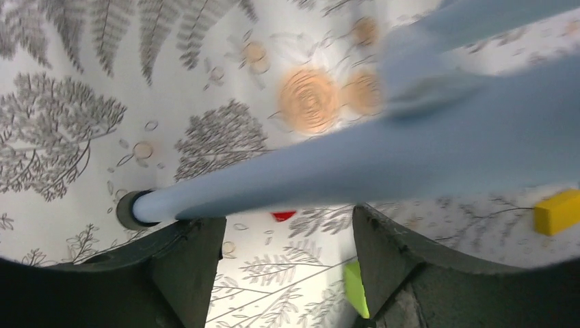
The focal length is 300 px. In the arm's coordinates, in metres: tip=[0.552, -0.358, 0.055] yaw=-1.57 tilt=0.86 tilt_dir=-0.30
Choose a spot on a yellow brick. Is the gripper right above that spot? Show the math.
Yellow brick: at (557, 211)
Going straight down, the gripper lands at: (270, 194)
Error right in the image ≈ 0.245 m
Error up in the image ≈ -0.023 m
Image right, in the arm's axes = (cos(yaw), sin(yaw)) = (cos(-1.57), sin(-1.57)) = (0.001, -1.000)
Image up, in the arm's axes = (-sin(yaw), cos(yaw)) = (1.000, 0.001)
Move = error right × image right + error up × image up = 0.245 × (0.001, -1.000) + (-0.023) × (1.000, 0.001) = (-0.023, -0.245) m
Goal = tip + move = (0.552, -0.358) + (-0.023, -0.245) = (0.529, -0.603) m
Length of the move = √((-0.023)² + (-0.245)²) = 0.246 m
Lined up (within 0.02 m)? 0.246 ≥ 0.02, so no
